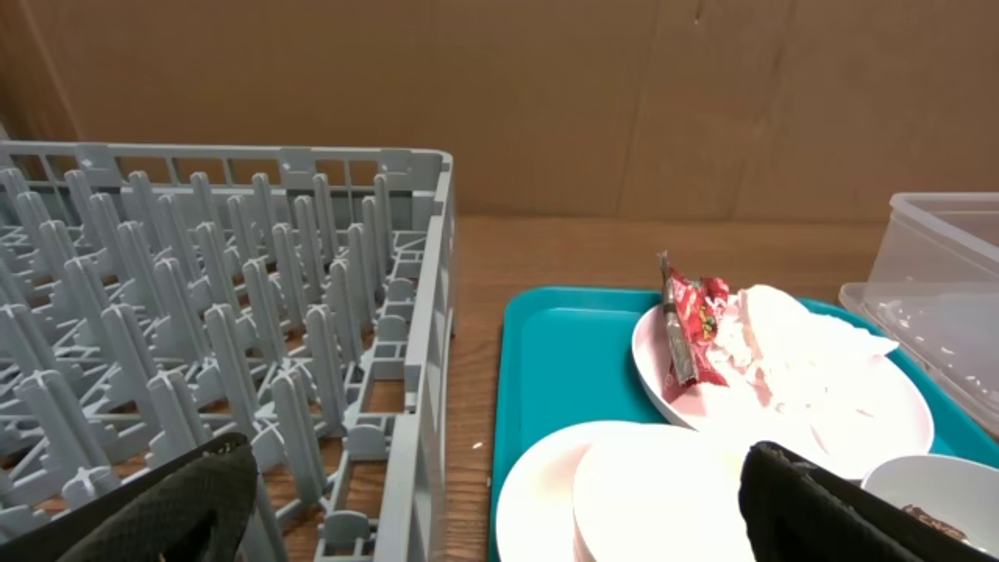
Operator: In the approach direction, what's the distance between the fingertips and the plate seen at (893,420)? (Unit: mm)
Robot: 181 mm or so.
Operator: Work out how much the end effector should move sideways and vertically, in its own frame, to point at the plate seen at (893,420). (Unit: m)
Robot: Go 0.253 m to the right and 0.150 m down.
